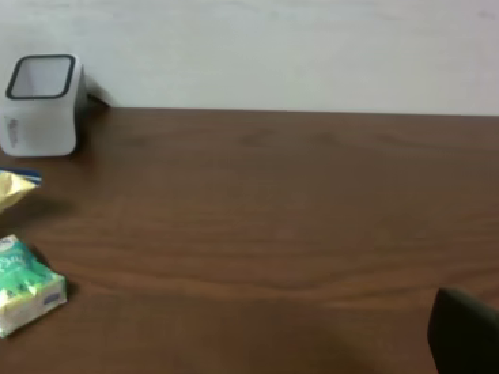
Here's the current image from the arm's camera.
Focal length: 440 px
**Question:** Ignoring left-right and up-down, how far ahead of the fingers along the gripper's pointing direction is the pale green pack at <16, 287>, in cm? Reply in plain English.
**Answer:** The fingertips would come level with the pale green pack at <16, 287> after a forward move of 16.1 centimeters.

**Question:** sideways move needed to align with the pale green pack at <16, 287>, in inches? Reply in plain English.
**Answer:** To line the gripper up with the pale green pack at <16, 287>, it needs to move 4.7 inches to the left.

